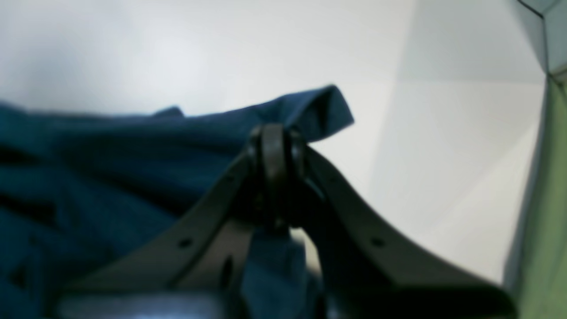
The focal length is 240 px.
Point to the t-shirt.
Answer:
(111,177)

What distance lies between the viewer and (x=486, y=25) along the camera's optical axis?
0.853 ft

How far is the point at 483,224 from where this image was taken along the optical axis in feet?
0.72

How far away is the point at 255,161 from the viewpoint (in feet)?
0.32

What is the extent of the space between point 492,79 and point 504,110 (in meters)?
0.04

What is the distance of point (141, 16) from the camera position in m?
0.22

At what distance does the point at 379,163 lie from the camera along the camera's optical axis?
0.717ft

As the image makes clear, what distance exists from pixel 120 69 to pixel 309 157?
0.20 meters

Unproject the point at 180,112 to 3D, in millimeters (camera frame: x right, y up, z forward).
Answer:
(-89, 40, 207)

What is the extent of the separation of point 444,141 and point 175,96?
249 millimetres

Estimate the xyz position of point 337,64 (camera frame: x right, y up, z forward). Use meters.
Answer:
(0.051, 0.091, 0.231)

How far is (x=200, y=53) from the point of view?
0.721 ft

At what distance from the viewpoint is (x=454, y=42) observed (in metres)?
0.25

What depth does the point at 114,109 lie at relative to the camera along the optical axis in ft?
0.66

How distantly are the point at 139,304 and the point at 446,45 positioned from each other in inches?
12.49
